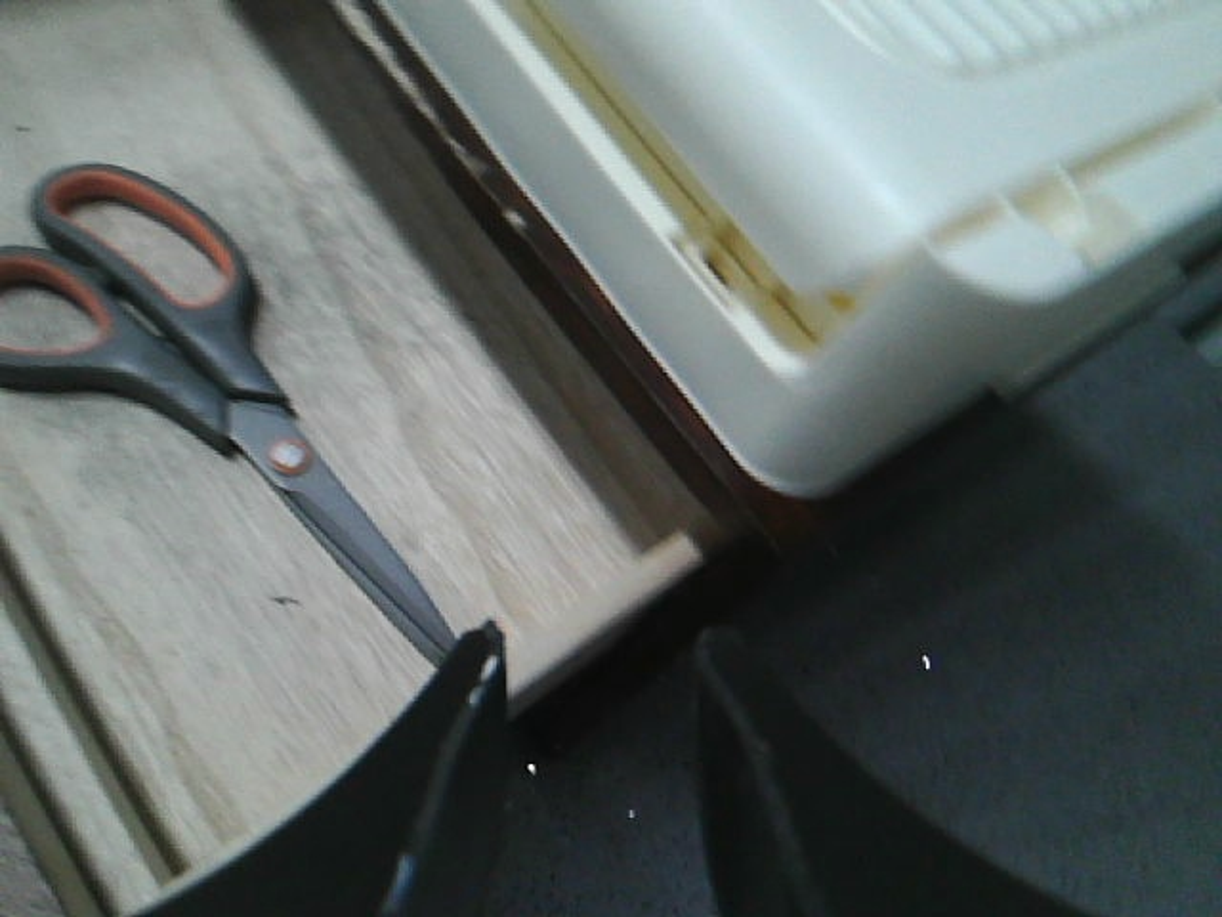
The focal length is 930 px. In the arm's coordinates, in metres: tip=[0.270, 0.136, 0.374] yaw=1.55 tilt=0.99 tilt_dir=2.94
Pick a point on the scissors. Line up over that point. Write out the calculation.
Scissors: at (201, 373)
Where the gripper would land: (478, 887)
Offset right in the picture ≈ -0.088 m
Offset up in the picture ≈ 0.130 m
Picture right, in the arm's axes = (cos(yaw), sin(yaw)) = (cos(1.55), sin(1.55)) = (0.021, 1.000)
Picture up, in the arm's axes = (-sin(yaw), cos(yaw)) = (-1.000, 0.021)
Move = offset right × picture right + offset up × picture up = -0.088 × (0.021, 1.000) + 0.130 × (-1.000, 0.021) = (-0.132, -0.085) m
Goal = tip + move = (0.270, 0.136) + (-0.132, -0.085) = (0.138, 0.051) m
Length of the move = √((-0.132)² + (-0.085)²) = 0.157 m
Lined up before moving (within 0.02 m)? 0.157 ≥ 0.02, so no
